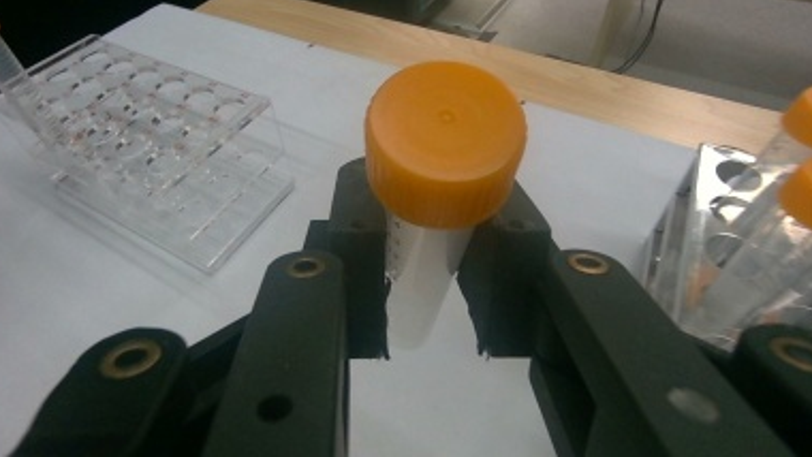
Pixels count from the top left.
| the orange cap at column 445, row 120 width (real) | 2.0 cm |
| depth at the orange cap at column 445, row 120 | 6.0 cm |
